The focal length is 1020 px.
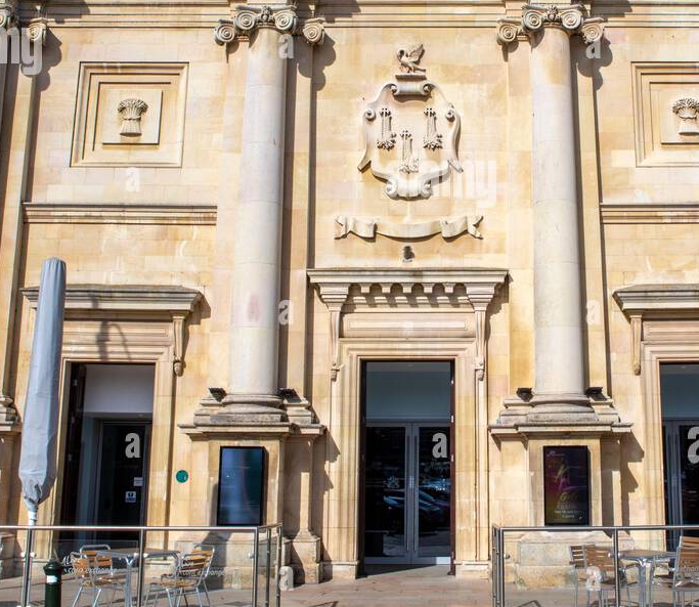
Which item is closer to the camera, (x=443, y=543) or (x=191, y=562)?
(x=191, y=562)

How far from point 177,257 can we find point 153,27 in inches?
173

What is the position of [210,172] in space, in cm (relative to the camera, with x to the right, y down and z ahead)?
(-245, -233, 1820)

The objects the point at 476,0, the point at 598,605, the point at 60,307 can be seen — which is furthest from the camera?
the point at 476,0

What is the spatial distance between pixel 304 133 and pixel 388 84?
69.7 inches

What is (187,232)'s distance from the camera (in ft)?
59.2

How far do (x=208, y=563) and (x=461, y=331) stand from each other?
6250 mm

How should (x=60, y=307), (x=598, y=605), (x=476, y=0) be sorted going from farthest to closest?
(x=476, y=0), (x=60, y=307), (x=598, y=605)

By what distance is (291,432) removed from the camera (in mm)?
16582

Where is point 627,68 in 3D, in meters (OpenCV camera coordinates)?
(5.05, -4.27, 17.87)

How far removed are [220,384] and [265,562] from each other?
4.78 metres

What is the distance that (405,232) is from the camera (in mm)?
17582

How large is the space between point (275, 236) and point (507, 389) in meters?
4.64

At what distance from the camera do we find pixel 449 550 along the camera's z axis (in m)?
17.8

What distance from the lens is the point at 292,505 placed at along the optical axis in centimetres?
1683

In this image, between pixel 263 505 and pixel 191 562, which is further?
pixel 263 505

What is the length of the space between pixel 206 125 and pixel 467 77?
4.79 m

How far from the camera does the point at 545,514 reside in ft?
50.6

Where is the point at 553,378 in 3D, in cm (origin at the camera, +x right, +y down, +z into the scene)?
(326, 120, 1620)

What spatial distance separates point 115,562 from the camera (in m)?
13.4

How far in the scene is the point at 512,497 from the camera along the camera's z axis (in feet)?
54.4

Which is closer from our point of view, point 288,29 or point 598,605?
point 598,605

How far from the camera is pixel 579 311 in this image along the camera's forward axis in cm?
1644
